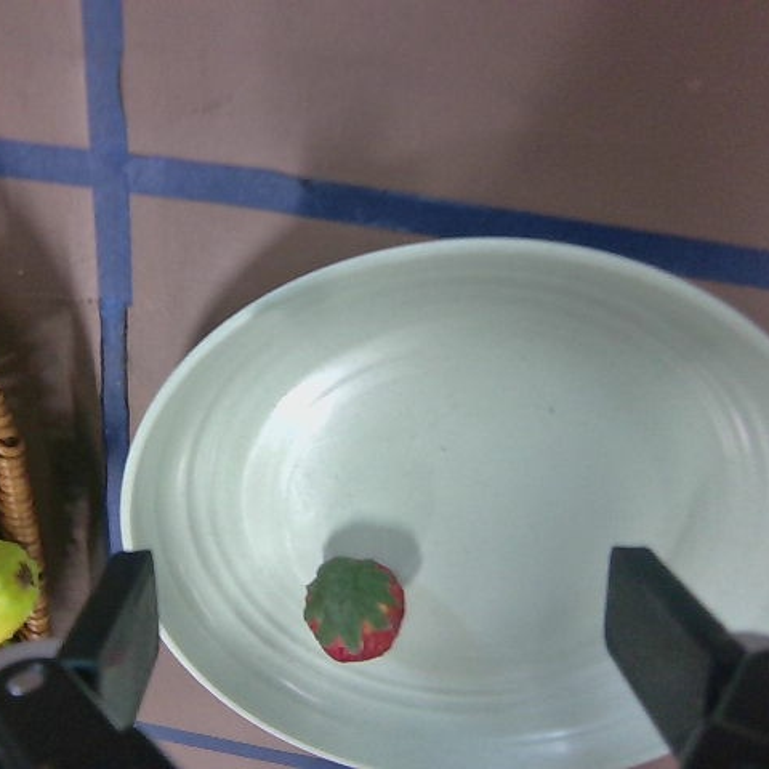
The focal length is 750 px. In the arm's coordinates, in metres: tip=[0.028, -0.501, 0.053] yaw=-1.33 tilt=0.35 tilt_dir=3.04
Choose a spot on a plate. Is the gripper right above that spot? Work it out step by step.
Plate: pixel (481, 412)
Spot straight below the gripper: (395, 414)
Gap right in the picture ~ 0.023 m
Gap up in the picture ~ 0.002 m
Picture right, in the arm's axes = (cos(yaw), sin(yaw)) = (cos(-1.33), sin(-1.33)) = (0.238, -0.971)
Picture up, in the arm's axes = (-sin(yaw), cos(yaw)) = (0.971, 0.238)
Move = gap right * picture right + gap up * picture up = 0.023 * (0.238, -0.971) + 0.002 * (0.971, 0.238) = (0.007, -0.022) m
New position = tip + move = (0.028, -0.501) + (0.007, -0.022) = (0.035, -0.523) m
Distance to move = sqrt(0.007**2 + (-0.022)**2) = 0.023 m
Lined up (within 0.02 m)? 0.023 >= 0.02, so no
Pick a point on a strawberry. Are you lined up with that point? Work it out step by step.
Strawberry: pixel (353, 596)
Spot straight below the gripper: (395, 414)
Gap right in the picture ~ -0.010 m
Gap up in the picture ~ -0.054 m
Picture right, in the arm's axes = (cos(yaw), sin(yaw)) = (cos(-1.33), sin(-1.33)) = (0.238, -0.971)
Picture up, in the arm's axes = (-sin(yaw), cos(yaw)) = (0.971, 0.238)
Move = gap right * picture right + gap up * picture up = -0.010 * (0.238, -0.971) + (-0.054) * (0.971, 0.238) = (-0.055, -0.003) m
New position = tip + move = (0.028, -0.501) + (-0.055, -0.003) = (-0.027, -0.504) m
Distance to move = sqrt((-0.055)**2 + (-0.003)**2) = 0.055 m
Lined up (within 0.02 m)? 0.055 >= 0.02, so no
